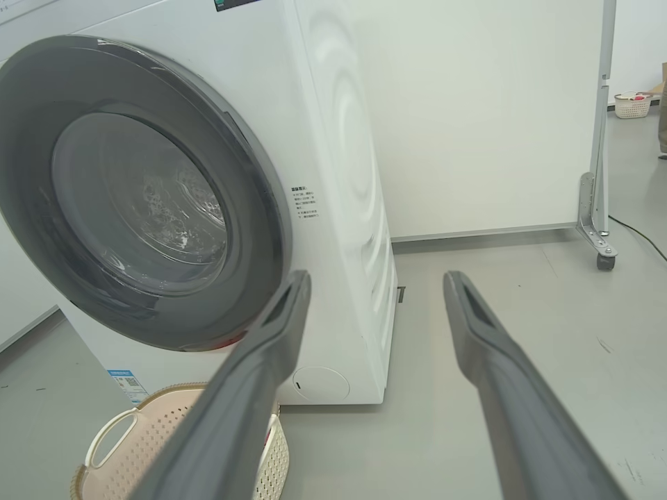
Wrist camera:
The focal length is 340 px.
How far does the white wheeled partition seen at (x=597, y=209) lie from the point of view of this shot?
It's 0.879 m away.
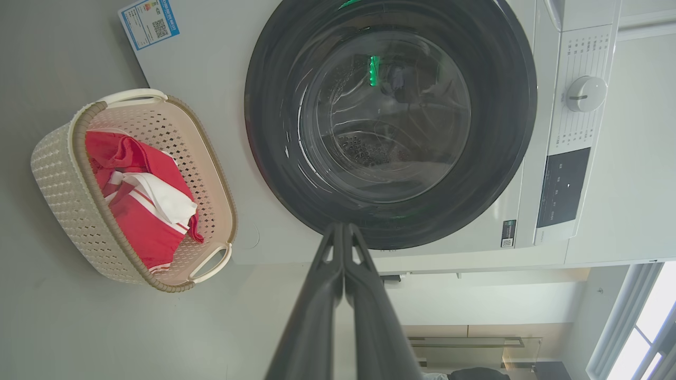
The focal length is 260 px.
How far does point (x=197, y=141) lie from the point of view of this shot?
It's 0.425 m away.
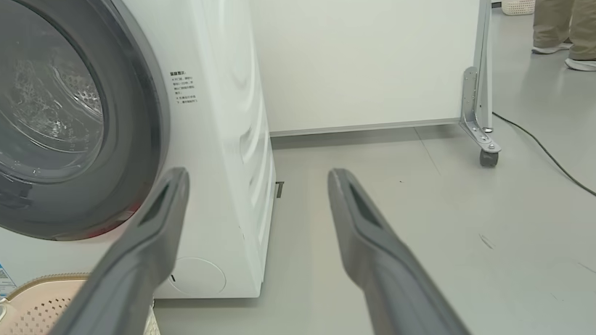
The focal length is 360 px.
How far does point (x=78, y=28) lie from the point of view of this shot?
It's 0.375 m away.
